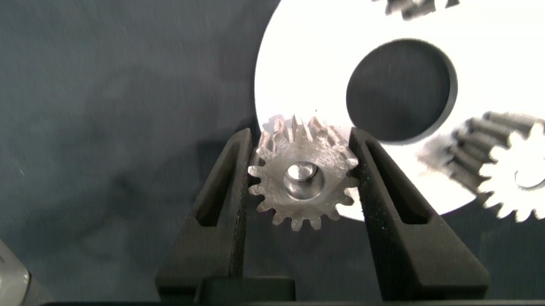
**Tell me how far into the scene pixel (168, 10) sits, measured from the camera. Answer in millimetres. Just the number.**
138

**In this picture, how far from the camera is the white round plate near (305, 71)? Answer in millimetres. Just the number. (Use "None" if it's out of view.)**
136

